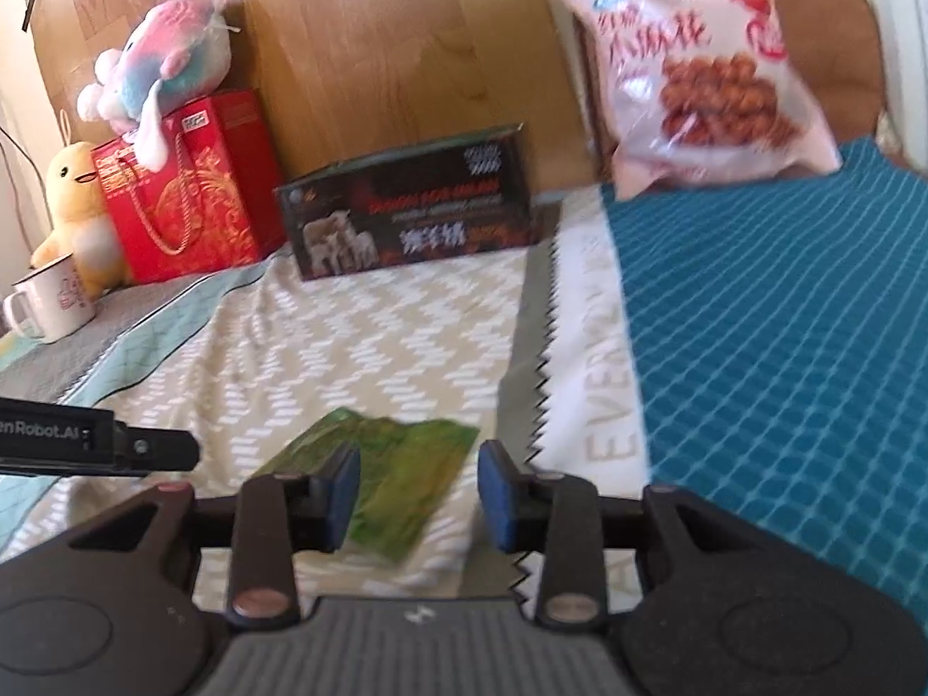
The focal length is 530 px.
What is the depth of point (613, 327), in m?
0.244
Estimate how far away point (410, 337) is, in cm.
29.7
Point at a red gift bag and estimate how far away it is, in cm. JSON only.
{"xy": [203, 214], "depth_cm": 56.7}
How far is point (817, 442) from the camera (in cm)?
14.3
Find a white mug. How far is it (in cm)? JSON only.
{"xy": [51, 303], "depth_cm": 51.5}
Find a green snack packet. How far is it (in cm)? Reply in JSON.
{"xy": [411, 462], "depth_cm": 20.2}
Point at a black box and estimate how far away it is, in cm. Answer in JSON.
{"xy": [454, 195], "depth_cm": 38.4}
